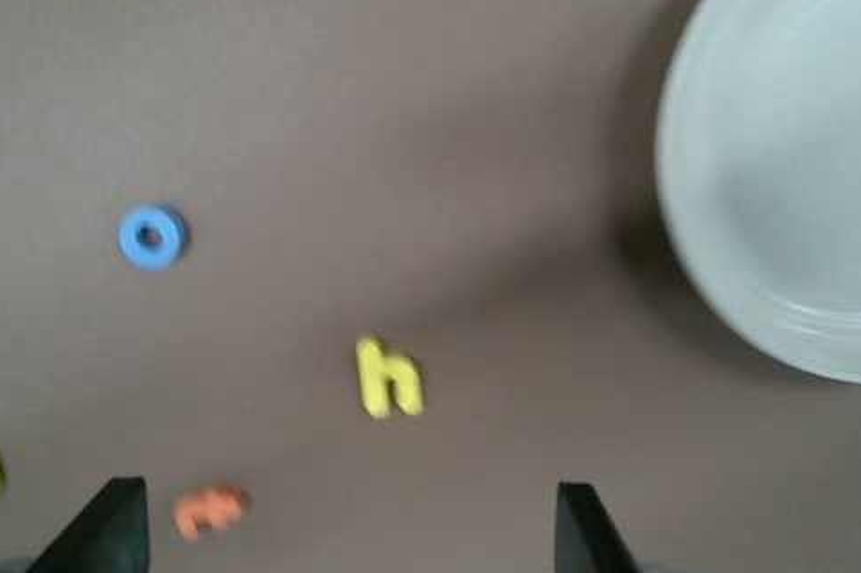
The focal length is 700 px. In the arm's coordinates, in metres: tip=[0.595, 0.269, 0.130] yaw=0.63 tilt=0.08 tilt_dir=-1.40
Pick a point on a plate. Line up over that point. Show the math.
Plate: pixel (816, 135)
Spot straight below the gripper: (387, 323)
Offset right in the image ≈ 0.171 m
Offset up in the image ≈ 0.078 m
Image right, in the arm's axes = (cos(yaw), sin(yaw)) = (cos(0.63), sin(0.63)) = (0.808, 0.589)
Image up, in the arm's axes = (-sin(yaw), cos(yaw)) = (-0.589, 0.808)
Move = offset right * image right + offset up * image up = 0.171 * (0.808, 0.589) + 0.078 * (-0.589, 0.808) = (0.092, 0.164) m
New position = tip + move = (0.595, 0.269) + (0.092, 0.164) = (0.687, 0.433) m
Length of the move = sqrt(0.092^2 + 0.164^2) = 0.188 m
Lined up to begin with (within 0.02 m)? 0.188 >= 0.02, so no
